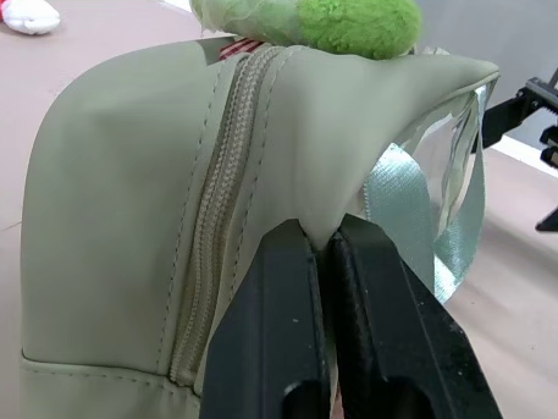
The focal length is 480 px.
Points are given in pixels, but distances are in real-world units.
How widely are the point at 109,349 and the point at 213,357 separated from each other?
7.3 centimetres

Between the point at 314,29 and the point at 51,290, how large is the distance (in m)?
0.095

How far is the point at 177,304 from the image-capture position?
118 mm

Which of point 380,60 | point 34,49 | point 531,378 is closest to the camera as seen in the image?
point 380,60

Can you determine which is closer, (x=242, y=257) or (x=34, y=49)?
(x=242, y=257)

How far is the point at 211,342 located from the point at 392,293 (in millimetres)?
26

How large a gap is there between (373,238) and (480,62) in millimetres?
80

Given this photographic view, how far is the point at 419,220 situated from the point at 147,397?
0.087 m

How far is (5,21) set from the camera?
528mm

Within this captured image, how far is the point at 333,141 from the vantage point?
96 millimetres

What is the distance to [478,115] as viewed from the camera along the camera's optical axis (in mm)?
152

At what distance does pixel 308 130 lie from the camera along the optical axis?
9.9cm

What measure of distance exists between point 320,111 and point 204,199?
0.110ft

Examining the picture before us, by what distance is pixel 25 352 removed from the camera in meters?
0.128

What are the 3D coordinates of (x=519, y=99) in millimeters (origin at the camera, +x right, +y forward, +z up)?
(174, 347, 80)

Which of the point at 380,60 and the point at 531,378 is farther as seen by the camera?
the point at 531,378

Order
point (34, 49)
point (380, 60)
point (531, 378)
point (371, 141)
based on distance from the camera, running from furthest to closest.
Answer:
point (34, 49) → point (531, 378) → point (380, 60) → point (371, 141)

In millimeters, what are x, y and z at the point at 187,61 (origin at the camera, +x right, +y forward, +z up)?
(-23, 123, 38)

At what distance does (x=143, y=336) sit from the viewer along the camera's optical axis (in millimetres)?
122

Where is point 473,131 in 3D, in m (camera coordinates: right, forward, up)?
(0.063, 0.157, 0.026)

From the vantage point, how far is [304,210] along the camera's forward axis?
93 millimetres

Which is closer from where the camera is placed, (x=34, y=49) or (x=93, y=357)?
(x=93, y=357)

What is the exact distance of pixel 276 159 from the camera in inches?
4.08
